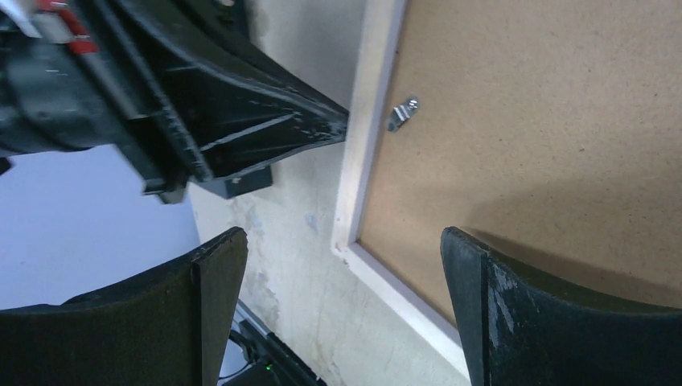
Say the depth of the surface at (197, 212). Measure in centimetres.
~54 centimetres
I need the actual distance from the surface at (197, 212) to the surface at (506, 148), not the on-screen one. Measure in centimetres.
~50 centimetres
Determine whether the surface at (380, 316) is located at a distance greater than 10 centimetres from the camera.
Yes
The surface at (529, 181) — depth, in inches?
~5 inches
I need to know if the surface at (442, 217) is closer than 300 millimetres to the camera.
Yes
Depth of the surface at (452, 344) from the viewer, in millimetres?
~172 millimetres
